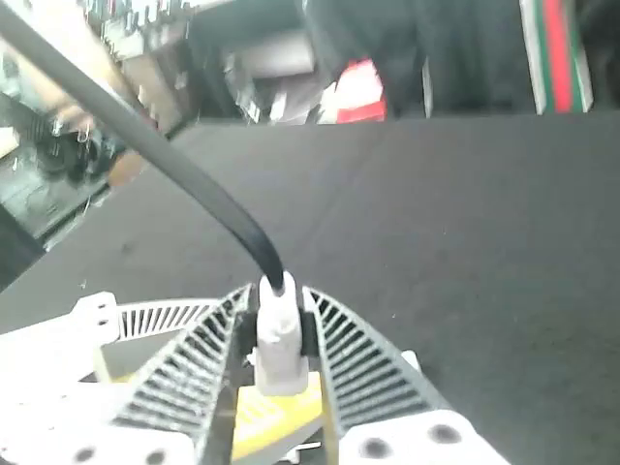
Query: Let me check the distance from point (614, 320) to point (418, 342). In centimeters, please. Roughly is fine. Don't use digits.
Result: Eleven centimetres
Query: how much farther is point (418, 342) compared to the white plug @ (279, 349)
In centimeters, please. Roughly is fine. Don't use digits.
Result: Seventeen centimetres
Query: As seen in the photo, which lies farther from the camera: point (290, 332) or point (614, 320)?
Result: Point (614, 320)
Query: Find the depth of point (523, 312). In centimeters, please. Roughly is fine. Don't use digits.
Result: Twenty-seven centimetres
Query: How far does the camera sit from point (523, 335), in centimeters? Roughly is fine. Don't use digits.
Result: Twenty-six centimetres
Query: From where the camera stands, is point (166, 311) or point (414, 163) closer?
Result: Point (166, 311)
